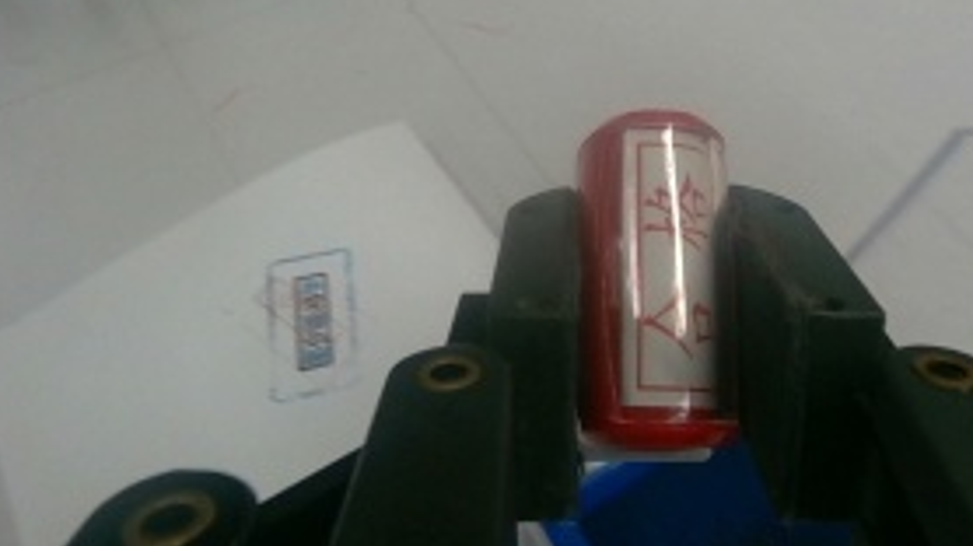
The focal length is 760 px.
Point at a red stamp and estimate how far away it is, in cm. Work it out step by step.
Pixel: (652, 271)
Edge pixels: (650, 110), (659, 449)
Size in the image = √((659 - 650)² + (449 - 110)²) = 339 px
Real size ≈ 4.2 cm
Distance from the camera = focal length · real size / size in the image = 760 · 4.2 / 339 = 9.4 cm
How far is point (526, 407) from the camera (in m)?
0.076
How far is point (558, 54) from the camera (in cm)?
30.2
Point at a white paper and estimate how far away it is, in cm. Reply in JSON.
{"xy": [194, 369], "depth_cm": 20.9}
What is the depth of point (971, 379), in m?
0.069
